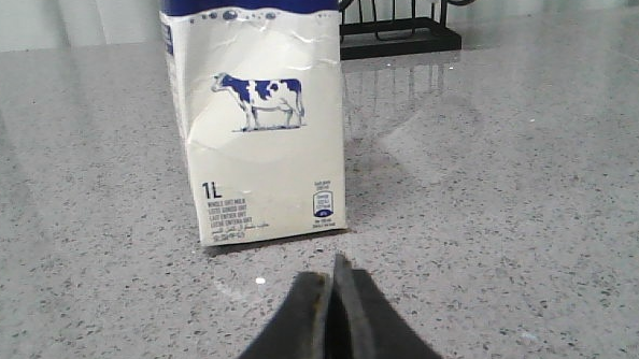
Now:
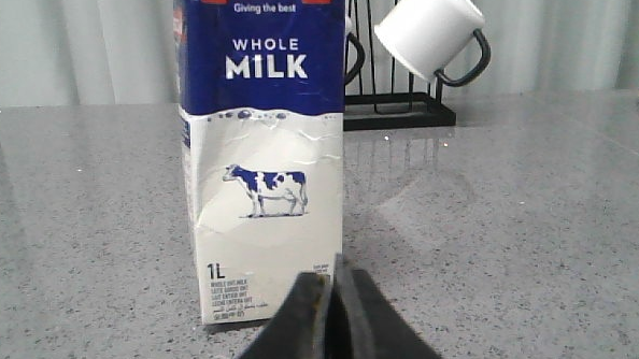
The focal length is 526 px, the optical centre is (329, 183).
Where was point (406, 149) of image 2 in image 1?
[409, 75]
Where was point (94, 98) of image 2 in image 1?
[84, 39]
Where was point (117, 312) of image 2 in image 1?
[114, 239]
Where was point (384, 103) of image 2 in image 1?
[386, 31]
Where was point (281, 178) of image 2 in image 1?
[274, 87]
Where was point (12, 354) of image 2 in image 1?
[6, 283]
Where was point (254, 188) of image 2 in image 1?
[246, 99]
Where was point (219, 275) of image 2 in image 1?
[216, 195]
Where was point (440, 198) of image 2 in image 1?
[446, 119]
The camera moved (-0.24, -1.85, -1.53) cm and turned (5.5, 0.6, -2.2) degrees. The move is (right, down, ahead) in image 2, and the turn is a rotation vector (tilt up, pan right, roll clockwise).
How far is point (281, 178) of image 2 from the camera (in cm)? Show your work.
In image 1: (274, 87)
Lens distortion: small
Corrected for the turn = (274, 87) rotated by (-5.5, -0.6, 2.2) degrees = (272, 136)
Shift in y = 136 − 178 = -42 px
Pixels from centre = 136 − 183 = -47 px
Depth = (focal length × move down − pixels from centre × move ahead) ÷ shift = (526 × (-1.85) − (-47) × (-1.53)) ÷ (-42) = (-973.1 − 71.91) ÷ (-42) = -1045.01 ÷ (-42) = 24.9 cm
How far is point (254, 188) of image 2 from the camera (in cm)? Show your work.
In image 1: (246, 99)
Lens distortion: small
Corrected for the turn = (246, 99) rotated by (-5.5, -0.6, 2.2) degrees = (244, 147)
Shift in y = 147 − 188 = -41 px
Pixels from centre = 147 − 183 = -36 px
Depth = (focal length × move down − pixels from centre × move ahead) ÷ shift = (526 × (-1.85) − (-36) × (-1.53)) ÷ (-41) = (-973.1 − 55.08) ÷ (-41) = -1028.18 ÷ (-41) = 25.1 cm
